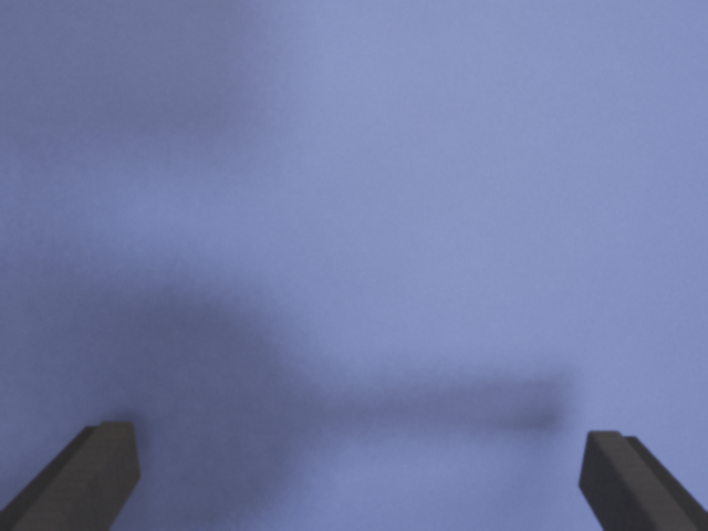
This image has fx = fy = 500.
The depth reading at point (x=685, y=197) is 0.11 meters.
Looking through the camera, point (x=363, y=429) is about 0.11 meters away.
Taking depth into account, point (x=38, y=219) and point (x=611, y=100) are 0.12 meters apart.
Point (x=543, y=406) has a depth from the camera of 0.12 meters.
